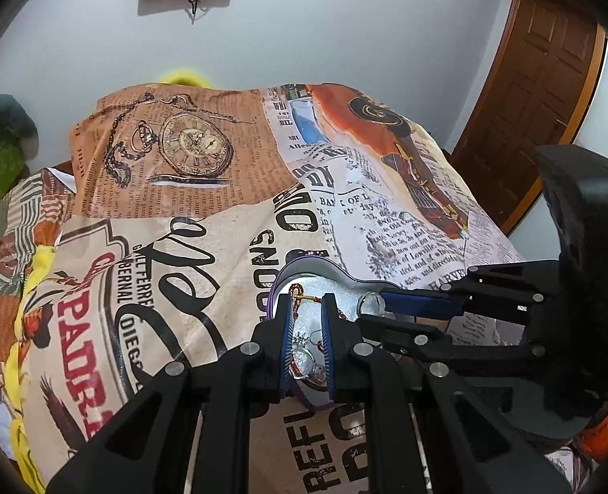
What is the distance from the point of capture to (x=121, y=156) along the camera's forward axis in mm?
262

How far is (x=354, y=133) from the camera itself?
1.559ft

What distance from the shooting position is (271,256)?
199mm

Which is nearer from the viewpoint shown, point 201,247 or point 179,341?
point 179,341

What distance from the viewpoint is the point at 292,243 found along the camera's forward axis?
21.1cm

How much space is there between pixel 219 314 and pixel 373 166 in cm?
29.1

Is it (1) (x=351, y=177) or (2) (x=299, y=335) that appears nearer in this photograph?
(2) (x=299, y=335)

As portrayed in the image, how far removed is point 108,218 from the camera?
9.91 inches

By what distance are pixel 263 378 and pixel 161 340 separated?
4.30 inches

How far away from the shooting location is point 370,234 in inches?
9.34

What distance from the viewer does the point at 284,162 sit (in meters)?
0.407

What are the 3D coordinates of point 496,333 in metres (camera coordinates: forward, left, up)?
(0.163, -0.174, -0.081)

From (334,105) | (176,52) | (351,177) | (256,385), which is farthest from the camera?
(176,52)

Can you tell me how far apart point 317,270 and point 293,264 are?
0.018m

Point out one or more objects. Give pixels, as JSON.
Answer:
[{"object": "brown wooden door", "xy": [540, 81]}]

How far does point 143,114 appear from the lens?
0.941ft

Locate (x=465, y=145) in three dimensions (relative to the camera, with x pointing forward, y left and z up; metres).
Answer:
(1.606, -1.347, 0.840)

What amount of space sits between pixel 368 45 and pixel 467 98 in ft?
3.609
